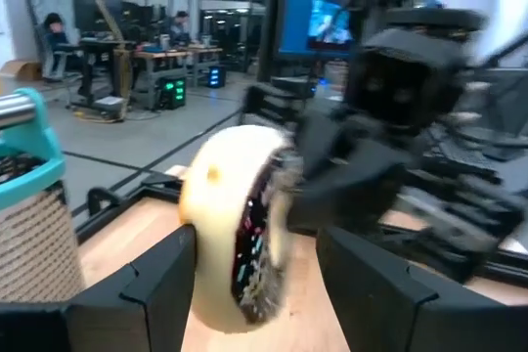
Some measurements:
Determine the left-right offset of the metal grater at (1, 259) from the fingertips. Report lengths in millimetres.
left by 184 millimetres
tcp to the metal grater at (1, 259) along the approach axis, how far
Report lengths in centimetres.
10.9 centimetres
